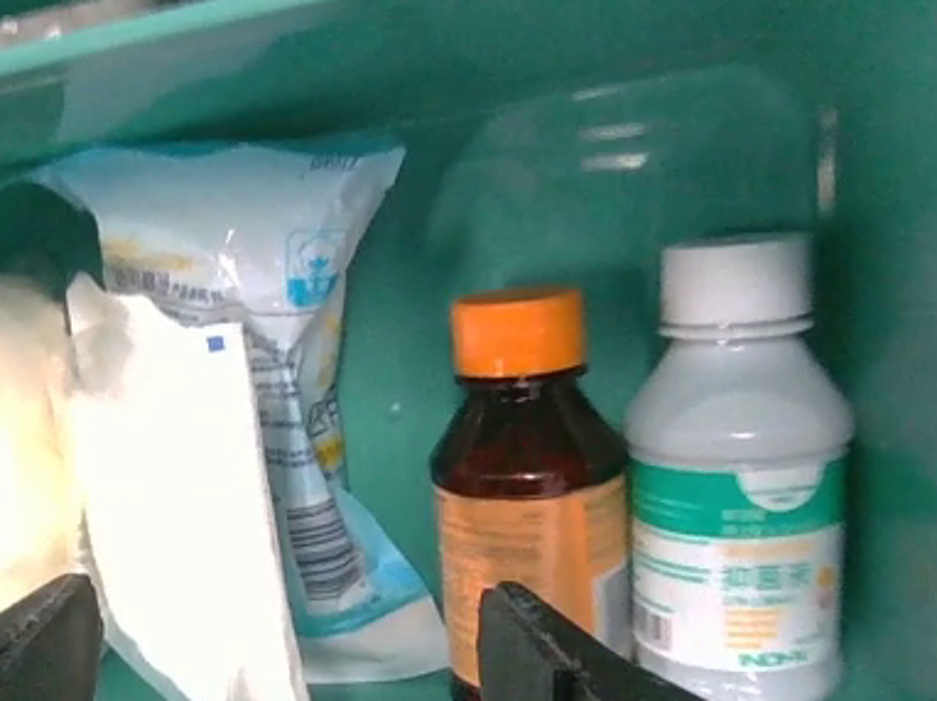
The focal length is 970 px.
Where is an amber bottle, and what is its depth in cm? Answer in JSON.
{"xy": [528, 462], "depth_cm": 20.7}
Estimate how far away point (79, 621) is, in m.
0.139
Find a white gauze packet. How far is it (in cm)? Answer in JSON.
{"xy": [168, 447], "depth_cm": 20.3}
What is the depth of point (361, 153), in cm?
20.4
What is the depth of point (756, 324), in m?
0.193
